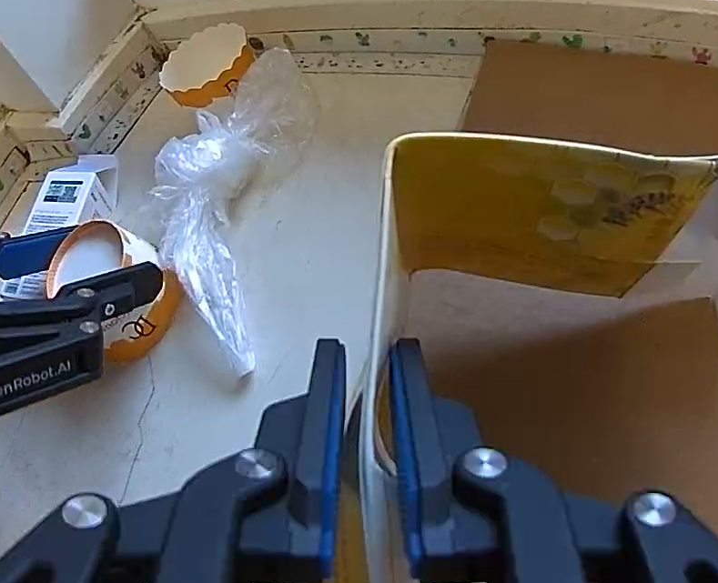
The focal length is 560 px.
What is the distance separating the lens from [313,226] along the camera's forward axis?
265 mm

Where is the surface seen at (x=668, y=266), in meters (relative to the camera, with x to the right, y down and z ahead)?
(0.108, -0.006, 0.174)

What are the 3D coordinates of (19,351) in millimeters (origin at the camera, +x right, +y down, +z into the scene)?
(-105, 22, 150)

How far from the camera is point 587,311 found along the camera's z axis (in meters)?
0.196

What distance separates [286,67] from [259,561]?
10.68 inches

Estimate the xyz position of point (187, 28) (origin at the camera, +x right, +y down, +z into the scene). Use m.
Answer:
(-0.121, -0.180, 0.344)

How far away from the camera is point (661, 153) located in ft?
0.712

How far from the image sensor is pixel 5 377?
144 mm

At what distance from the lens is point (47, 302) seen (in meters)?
0.182

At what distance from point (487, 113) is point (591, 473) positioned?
0.169 meters

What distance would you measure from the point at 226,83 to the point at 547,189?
210 millimetres

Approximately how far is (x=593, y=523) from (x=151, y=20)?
405 millimetres

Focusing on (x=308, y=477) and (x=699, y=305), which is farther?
(x=699, y=305)

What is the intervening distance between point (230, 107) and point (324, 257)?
101 mm

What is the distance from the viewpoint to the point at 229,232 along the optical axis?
277 millimetres

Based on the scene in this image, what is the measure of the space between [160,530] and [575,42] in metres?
0.279

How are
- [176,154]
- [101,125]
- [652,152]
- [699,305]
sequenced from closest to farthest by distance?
[699,305] → [652,152] → [176,154] → [101,125]

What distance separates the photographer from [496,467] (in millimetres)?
79

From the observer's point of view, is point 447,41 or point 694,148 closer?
point 694,148

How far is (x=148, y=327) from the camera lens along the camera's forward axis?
0.840ft

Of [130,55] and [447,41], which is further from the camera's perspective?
[130,55]

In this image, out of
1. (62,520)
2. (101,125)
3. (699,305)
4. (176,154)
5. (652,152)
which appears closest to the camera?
(62,520)

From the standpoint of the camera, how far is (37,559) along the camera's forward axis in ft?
0.190
